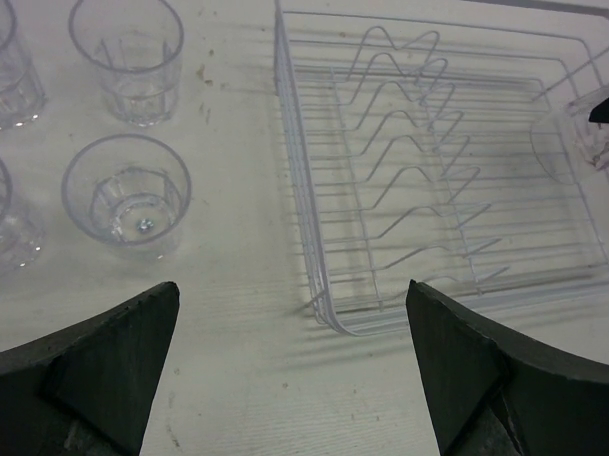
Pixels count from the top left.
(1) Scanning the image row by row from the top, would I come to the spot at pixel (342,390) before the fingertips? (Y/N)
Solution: N.
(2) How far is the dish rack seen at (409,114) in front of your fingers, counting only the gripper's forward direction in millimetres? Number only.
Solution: 340
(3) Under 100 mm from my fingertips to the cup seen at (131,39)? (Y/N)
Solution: N.
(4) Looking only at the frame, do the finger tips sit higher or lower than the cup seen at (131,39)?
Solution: Lower.
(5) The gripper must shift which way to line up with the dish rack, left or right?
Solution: right
